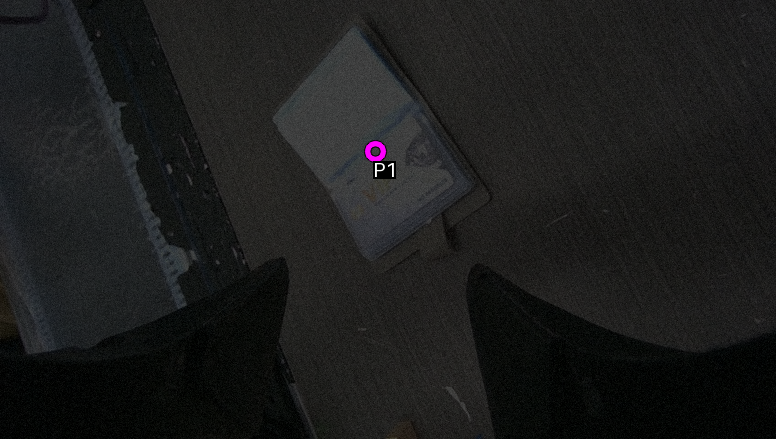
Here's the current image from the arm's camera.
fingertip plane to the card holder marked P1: 134 mm
